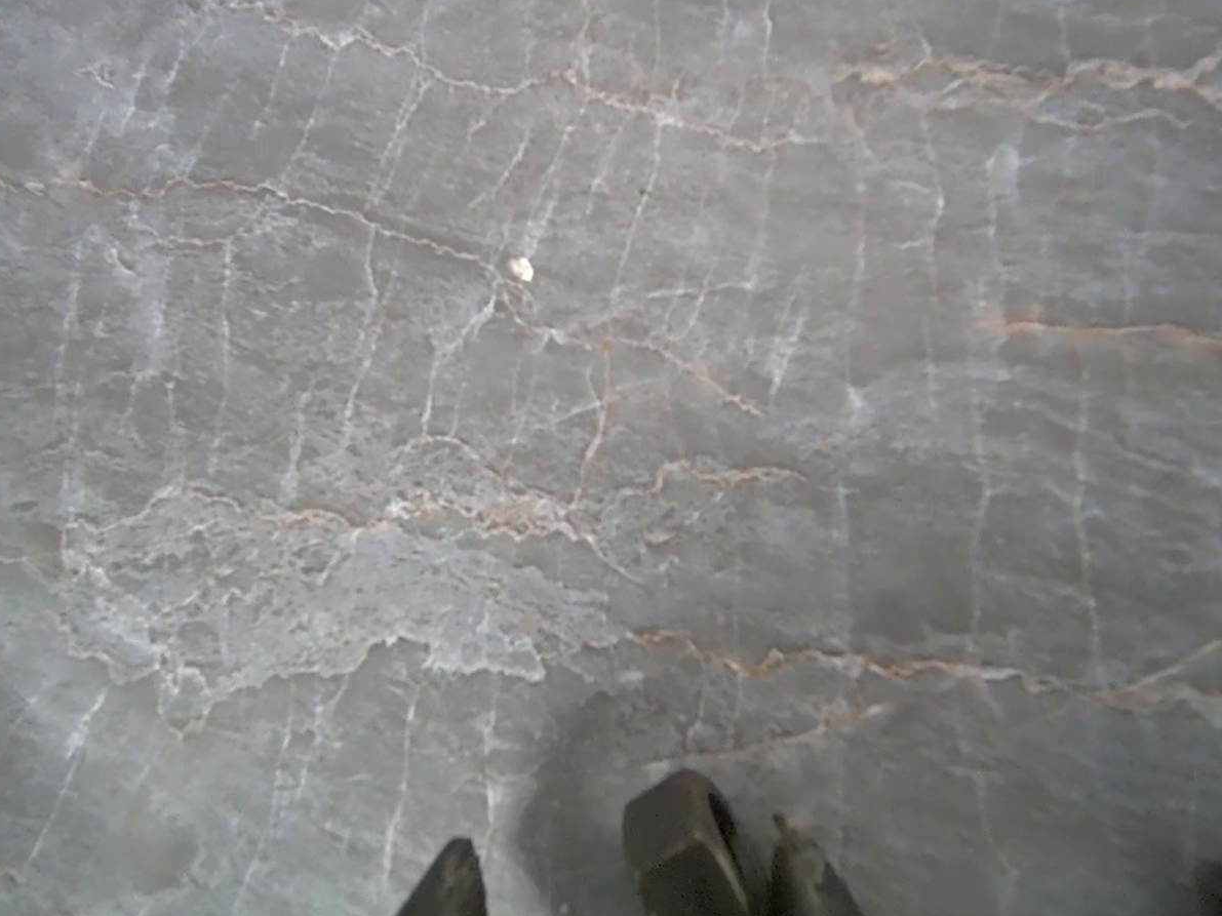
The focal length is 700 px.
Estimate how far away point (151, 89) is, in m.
0.143
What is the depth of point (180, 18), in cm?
14.5
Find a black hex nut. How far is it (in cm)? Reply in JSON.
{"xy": [688, 888], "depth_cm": 8.4}
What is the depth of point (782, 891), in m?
0.089
